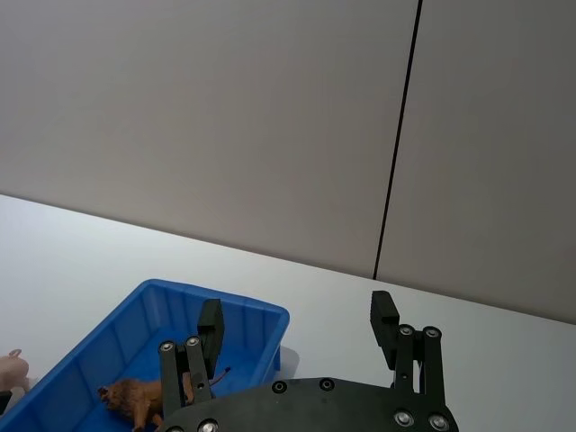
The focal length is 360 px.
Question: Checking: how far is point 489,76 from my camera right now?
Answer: Roughly 37.4cm

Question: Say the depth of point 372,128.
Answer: Roughly 43.9cm

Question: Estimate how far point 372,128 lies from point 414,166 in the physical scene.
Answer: Roughly 7.1cm

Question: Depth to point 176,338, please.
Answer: Roughly 41.5cm

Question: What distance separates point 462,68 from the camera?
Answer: Roughly 38.0cm

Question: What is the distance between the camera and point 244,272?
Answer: Roughly 53.5cm

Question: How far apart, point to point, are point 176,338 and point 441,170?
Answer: Roughly 37.6cm

